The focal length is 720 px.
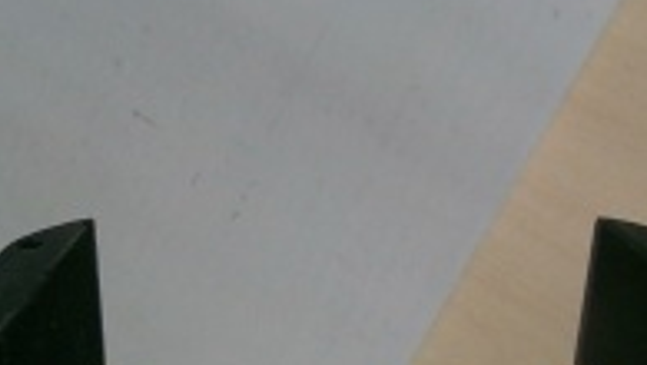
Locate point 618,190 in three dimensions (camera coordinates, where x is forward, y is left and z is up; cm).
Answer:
(40.0, -15.8, -0.5)

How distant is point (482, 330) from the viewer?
39.5 cm

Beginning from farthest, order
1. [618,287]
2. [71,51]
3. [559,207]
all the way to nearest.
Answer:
[559,207], [71,51], [618,287]

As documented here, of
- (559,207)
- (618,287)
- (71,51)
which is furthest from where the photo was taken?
(559,207)

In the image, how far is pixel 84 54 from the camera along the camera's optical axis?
0.36m

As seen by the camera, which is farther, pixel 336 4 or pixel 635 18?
pixel 635 18

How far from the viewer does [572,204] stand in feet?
1.31

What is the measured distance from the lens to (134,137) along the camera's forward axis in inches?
14.37

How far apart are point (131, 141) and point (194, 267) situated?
7.2cm

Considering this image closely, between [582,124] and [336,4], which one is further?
[582,124]

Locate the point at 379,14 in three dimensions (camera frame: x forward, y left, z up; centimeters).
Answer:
(37.4, -2.8, 8.4)

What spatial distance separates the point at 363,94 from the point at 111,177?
0.14 m

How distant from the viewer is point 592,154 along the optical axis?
0.40 m

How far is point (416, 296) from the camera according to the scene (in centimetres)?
37.5

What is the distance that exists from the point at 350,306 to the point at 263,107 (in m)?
0.11

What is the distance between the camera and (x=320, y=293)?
1.220 ft

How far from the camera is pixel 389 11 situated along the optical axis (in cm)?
37.4

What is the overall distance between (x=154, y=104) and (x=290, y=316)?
12.9 centimetres

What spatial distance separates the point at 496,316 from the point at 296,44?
7.10 inches

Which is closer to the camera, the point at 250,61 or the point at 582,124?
the point at 250,61

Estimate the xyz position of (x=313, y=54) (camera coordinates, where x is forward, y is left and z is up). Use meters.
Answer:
(0.371, 0.006, 0.064)

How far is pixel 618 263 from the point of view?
0.319 ft

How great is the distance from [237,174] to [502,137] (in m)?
0.14
